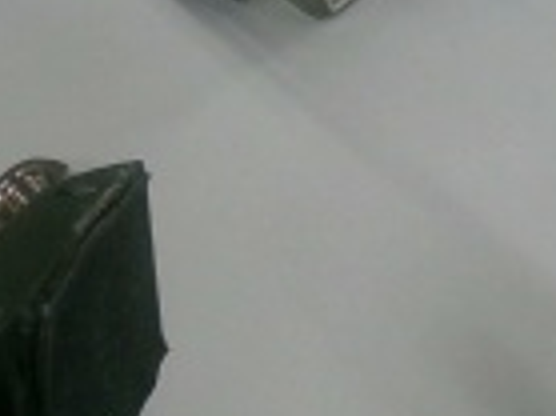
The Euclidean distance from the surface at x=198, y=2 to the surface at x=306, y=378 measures 12.0 cm.
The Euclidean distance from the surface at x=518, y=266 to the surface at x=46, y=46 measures 15.3 cm.
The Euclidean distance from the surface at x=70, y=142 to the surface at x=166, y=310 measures 6.2 cm.
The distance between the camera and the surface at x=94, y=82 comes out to 24.0 cm.
